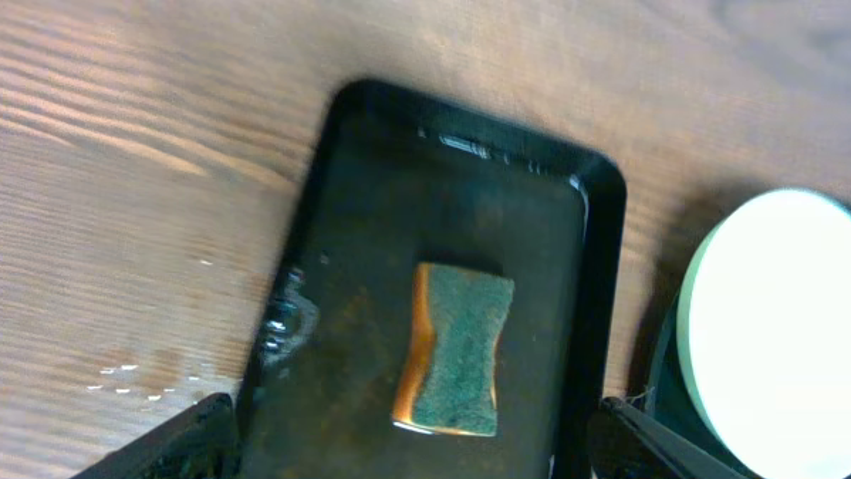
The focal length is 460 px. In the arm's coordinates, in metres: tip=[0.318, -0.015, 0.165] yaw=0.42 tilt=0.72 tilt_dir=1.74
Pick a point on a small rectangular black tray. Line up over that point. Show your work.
Small rectangular black tray: pixel (341, 354)
Going straight down, the gripper lands at: (346, 387)
Offset right in the picture ≈ -0.004 m
Offset up in the picture ≈ 0.018 m
Picture right, in the arm's axes = (cos(yaw), sin(yaw)) = (cos(0.42), sin(0.42)) = (0.913, 0.408)
Picture up, in the arm's axes = (-sin(yaw), cos(yaw)) = (-0.408, 0.913)
Move = offset right * picture right + offset up * picture up = -0.004 * (0.913, 0.408) + 0.018 * (-0.408, 0.913) = (-0.011, 0.015) m
Goal = tip + move = (0.318, -0.015) + (-0.011, 0.015) = (0.307, 0.000) m
Length of the move = sqrt((-0.011)^2 + 0.015^2) = 0.019 m
Lined up before moving (within 0.02 m)? 0.019 < 0.02, so yes
